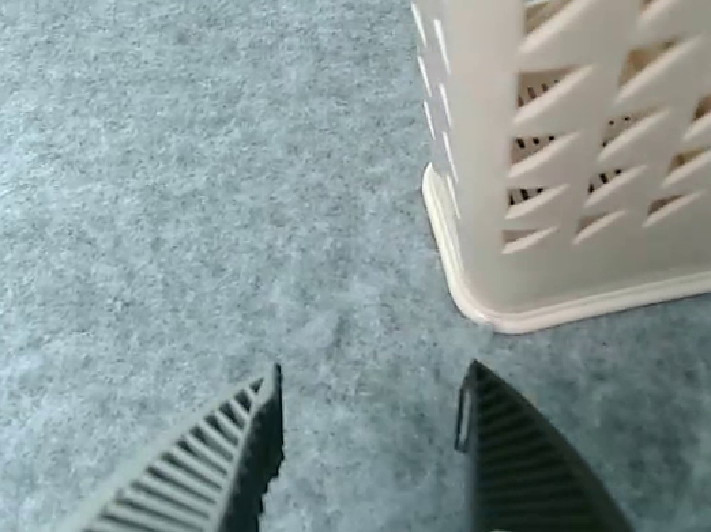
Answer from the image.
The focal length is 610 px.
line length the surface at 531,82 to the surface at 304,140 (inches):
5.1
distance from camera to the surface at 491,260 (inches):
6.0
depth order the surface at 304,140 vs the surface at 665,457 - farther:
surface at 304,140
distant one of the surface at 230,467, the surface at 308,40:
surface at 308,40
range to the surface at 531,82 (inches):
4.2
